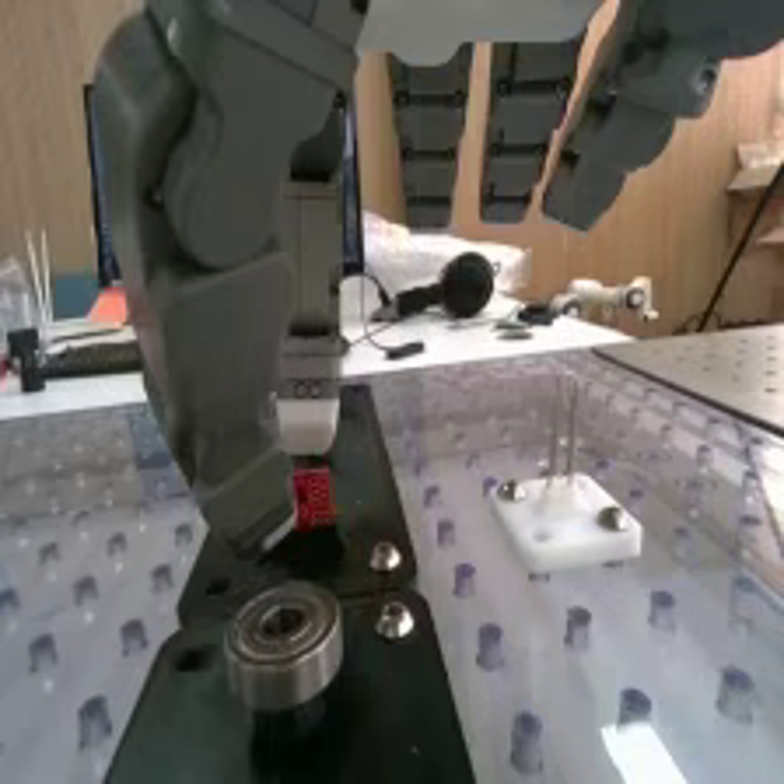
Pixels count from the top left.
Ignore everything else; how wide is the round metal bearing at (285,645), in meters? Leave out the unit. 0.022
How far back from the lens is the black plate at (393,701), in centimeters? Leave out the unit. 9.9
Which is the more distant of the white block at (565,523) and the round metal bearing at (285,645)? white block
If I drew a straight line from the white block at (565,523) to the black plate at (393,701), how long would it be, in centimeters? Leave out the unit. 8.0
